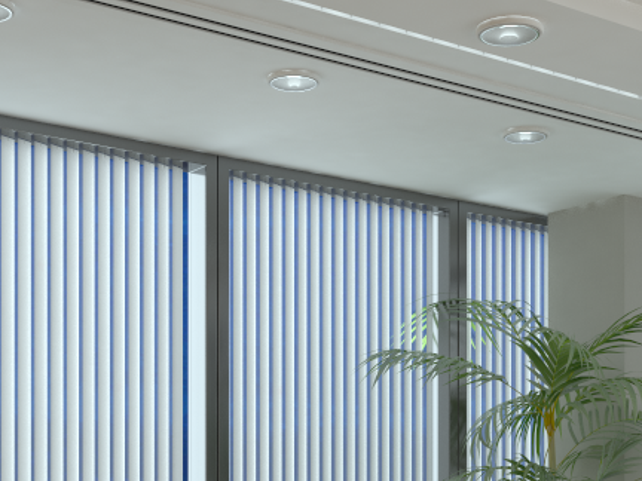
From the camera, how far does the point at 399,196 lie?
7.50 meters

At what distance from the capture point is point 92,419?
20.7ft

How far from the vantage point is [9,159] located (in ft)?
20.6

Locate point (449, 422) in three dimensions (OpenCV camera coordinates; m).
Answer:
(0.74, 1.03, 7.46)

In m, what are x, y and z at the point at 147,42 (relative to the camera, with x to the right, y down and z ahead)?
(-0.66, -0.74, 5.29)

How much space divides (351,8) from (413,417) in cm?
356

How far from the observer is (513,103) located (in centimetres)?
596

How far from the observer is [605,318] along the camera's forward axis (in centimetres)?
760

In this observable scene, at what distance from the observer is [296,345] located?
7.11m

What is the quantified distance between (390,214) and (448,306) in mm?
618

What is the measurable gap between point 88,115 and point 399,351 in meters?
1.96

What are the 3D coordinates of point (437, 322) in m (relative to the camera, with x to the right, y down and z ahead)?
(0.68, 0.48, 7.67)

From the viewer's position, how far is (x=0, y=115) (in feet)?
20.3

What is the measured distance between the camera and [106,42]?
5288 millimetres

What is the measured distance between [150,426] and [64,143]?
141cm

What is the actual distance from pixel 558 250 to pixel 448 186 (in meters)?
0.96

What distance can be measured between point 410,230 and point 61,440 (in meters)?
2.50

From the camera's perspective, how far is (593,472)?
7493 mm
